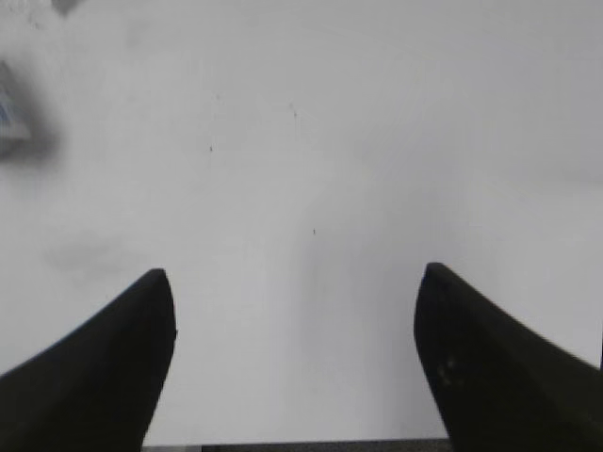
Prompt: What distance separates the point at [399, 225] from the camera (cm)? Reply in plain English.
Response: Close to 35.8 cm.

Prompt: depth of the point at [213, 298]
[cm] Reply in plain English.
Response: Around 35.0 cm.

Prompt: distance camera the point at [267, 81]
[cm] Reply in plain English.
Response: About 34.2 cm.

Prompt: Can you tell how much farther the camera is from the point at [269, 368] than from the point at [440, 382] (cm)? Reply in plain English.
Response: 25.1 cm.

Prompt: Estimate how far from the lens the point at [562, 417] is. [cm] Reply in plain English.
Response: It's 6.1 cm away.

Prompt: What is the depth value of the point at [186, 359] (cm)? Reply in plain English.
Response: I'd say 35.3 cm.

